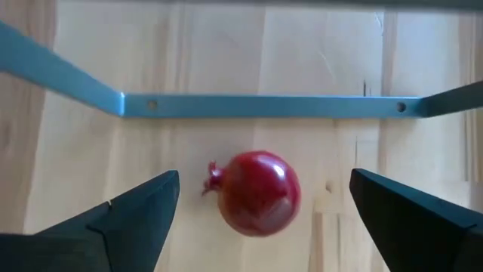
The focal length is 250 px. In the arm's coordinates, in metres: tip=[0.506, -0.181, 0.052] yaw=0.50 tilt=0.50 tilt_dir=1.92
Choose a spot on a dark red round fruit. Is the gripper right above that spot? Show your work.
Dark red round fruit: at (256, 192)
Spot straight below the gripper: (265, 177)
Offset right in the image ≈ -0.004 m
Offset up in the image ≈ -0.008 m
Image right, in the arm's axes = (cos(yaw), sin(yaw)) = (cos(0.50), sin(0.50)) = (0.878, 0.479)
Image up, in the arm's axes = (-sin(yaw), cos(yaw)) = (-0.479, 0.878)
Move = offset right × image right + offset up × image up = -0.004 × (0.878, 0.479) + (-0.008) × (-0.479, 0.878) = (0.000, -0.009) m
Goal = tip + move = (0.506, -0.181) + (0.000, -0.009) = (0.506, -0.190) m
Distance to move = √(0.000² + (-0.009)²) = 0.009 m
Lined up (within 0.02 m)? 0.009 < 0.02, so yes
